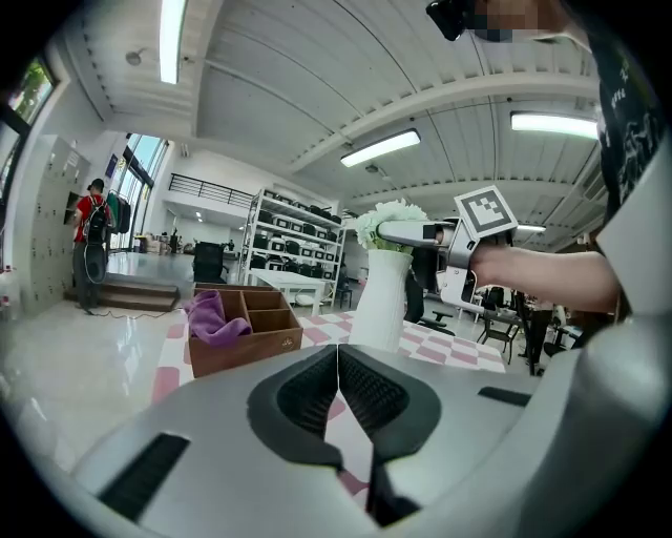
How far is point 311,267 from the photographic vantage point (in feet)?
10.561

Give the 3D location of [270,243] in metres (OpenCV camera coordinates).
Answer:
(-1.083, -0.415, 2.531)

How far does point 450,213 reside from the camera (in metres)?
3.652

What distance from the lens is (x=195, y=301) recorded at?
18.6 cm

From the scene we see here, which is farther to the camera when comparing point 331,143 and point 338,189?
point 338,189

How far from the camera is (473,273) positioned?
0.173m

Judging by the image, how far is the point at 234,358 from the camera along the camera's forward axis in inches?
8.10

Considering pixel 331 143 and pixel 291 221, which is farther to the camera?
pixel 291 221

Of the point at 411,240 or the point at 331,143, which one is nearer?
the point at 411,240

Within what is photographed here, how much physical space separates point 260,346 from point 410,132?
2148 mm

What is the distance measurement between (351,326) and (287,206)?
8.671ft

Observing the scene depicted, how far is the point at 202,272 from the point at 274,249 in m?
1.237

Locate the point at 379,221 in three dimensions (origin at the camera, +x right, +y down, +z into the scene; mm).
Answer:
(67, -71, 231)

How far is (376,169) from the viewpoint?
7.140 ft

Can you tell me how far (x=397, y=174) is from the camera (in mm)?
2733

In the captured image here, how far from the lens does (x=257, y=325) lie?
28.8 centimetres

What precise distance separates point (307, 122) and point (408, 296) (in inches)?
104.71
